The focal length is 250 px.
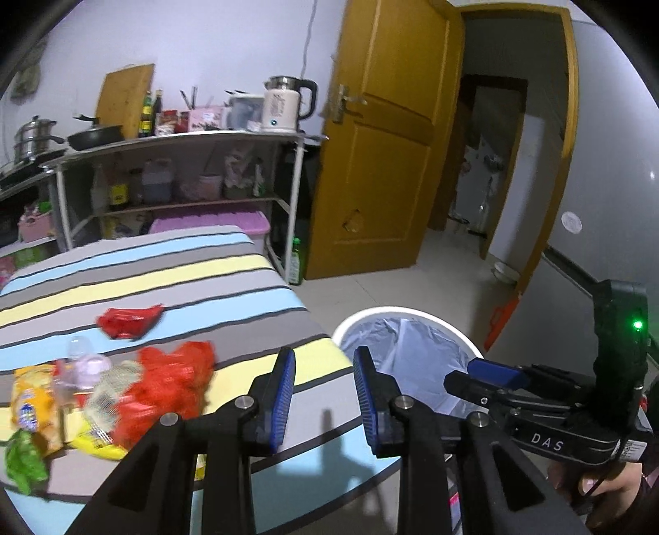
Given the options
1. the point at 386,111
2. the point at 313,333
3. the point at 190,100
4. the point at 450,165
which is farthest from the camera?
the point at 450,165

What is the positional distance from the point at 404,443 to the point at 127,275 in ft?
1.32

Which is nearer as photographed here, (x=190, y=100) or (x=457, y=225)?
(x=190, y=100)

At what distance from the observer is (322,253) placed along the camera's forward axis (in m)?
1.27

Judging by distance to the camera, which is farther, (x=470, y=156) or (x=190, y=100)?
(x=470, y=156)

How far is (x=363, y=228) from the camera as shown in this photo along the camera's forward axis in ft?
4.29

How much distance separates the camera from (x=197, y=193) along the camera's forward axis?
102.8 centimetres

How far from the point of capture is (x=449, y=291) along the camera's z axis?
1.50 m

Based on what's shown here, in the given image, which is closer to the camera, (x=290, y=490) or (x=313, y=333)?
(x=290, y=490)

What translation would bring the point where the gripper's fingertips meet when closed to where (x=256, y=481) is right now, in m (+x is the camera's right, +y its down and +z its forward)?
(-0.048, 0.099, 0.001)

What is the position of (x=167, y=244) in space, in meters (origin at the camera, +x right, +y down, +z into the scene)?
(-0.287, -0.077, 0.386)

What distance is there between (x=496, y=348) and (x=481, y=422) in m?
0.73

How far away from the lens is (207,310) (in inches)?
10.69

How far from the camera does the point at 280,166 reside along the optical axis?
3.969 feet

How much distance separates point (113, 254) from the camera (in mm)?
327

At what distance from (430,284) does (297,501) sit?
157.8cm

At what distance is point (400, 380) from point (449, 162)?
2.74 m

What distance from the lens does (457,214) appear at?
9.360 feet

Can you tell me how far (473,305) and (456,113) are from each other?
215.4 cm

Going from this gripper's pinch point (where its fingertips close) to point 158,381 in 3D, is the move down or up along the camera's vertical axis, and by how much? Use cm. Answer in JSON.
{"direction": "down", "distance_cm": 2.3}

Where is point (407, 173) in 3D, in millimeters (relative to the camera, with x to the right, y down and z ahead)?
(446, -627, 1239)

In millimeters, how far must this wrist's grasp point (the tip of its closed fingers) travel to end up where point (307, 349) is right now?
126

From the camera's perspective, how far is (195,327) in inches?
9.67

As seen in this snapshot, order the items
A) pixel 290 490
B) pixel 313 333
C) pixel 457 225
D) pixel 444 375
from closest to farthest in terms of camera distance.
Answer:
pixel 290 490, pixel 313 333, pixel 444 375, pixel 457 225

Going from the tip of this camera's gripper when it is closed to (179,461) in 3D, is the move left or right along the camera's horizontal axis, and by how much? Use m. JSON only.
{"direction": "left", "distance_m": 0.041}

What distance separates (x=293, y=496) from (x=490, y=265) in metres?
2.61

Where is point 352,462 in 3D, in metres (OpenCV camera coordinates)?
(0.019, 0.131, 0.155)
